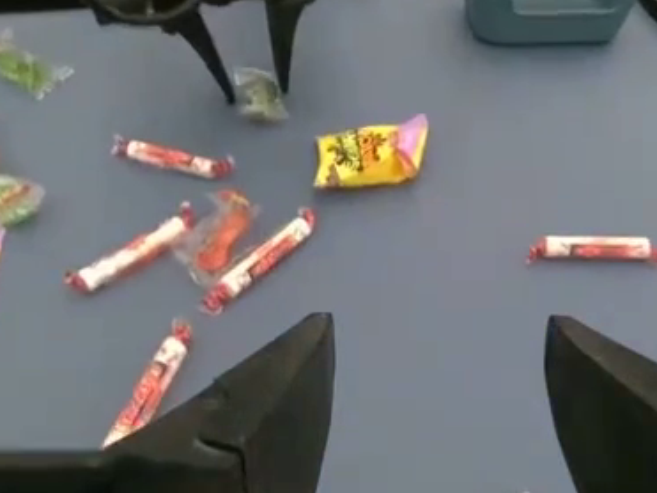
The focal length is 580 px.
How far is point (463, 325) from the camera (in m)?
0.30
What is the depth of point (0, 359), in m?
0.28
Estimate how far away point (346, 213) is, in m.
0.36
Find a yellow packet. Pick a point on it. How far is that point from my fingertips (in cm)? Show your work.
Where the fingertips would meet: pixel (447, 334), depth ≈ 10.9 cm
Yellow packet: pixel (371, 155), depth ≈ 37.1 cm
Ahead = object depth - fingertip depth = 37.1 - 10.9 = 26.2 cm
Right of the fingertips ≈ -2.4 cm
Down from the fingertips ≈ -7.1 cm
Total distance = √(ahead² + right² + down²) = √(26.2² + (-2.4)² + (-7.1)²) = 27.3 cm
